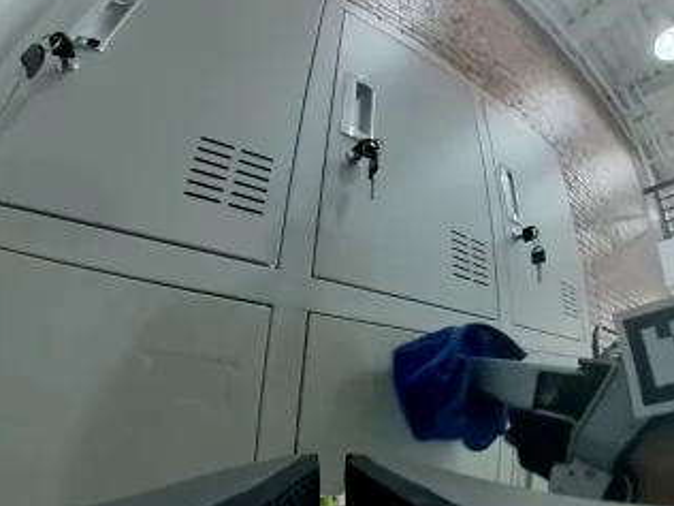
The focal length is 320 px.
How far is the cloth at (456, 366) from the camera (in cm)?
25.6
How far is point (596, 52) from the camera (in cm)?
296.5
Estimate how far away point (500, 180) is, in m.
0.46
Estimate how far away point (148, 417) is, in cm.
18.9
